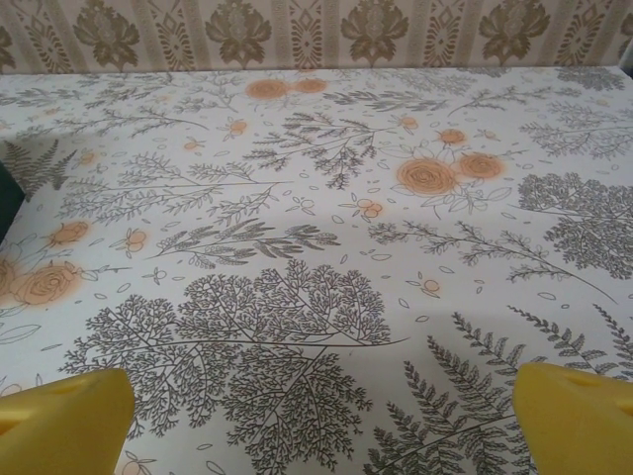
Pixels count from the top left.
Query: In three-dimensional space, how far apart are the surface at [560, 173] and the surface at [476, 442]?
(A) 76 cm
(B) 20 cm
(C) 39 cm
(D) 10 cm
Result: B
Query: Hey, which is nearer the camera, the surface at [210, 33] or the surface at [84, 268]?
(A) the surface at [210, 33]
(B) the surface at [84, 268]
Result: B
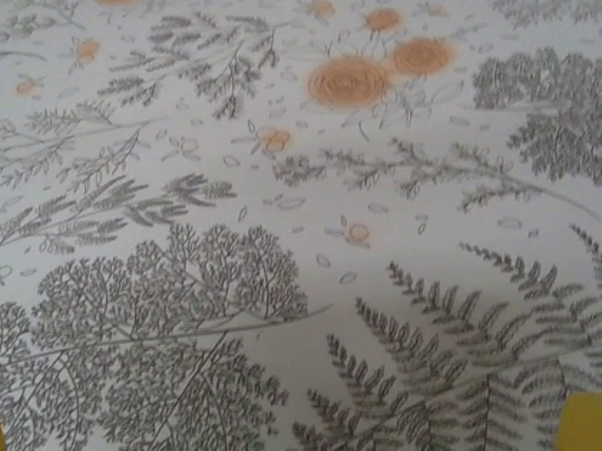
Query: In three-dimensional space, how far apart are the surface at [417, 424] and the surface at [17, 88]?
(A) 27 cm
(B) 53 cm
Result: A
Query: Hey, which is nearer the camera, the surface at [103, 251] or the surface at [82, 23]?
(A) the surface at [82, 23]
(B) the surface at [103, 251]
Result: B
